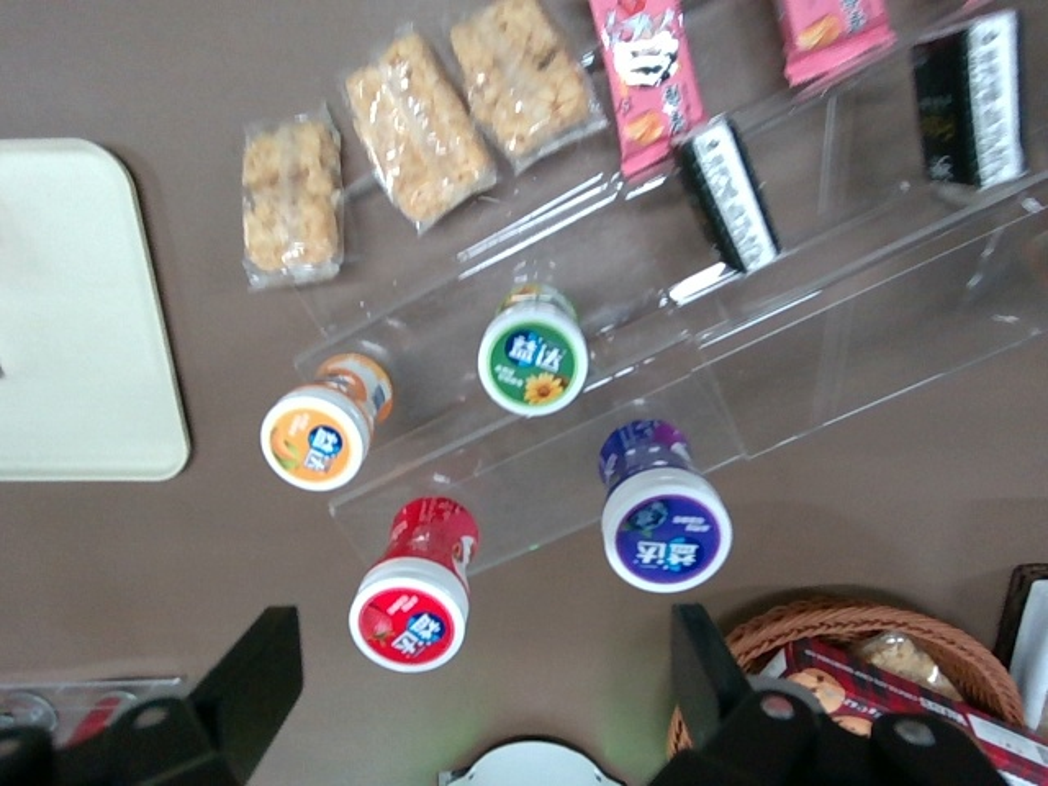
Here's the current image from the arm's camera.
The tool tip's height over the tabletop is 34 cm.
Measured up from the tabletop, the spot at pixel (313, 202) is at 5 cm.
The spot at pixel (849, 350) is 0 cm above the tabletop.
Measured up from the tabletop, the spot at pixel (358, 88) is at 2 cm.
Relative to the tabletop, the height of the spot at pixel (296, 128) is 2 cm.
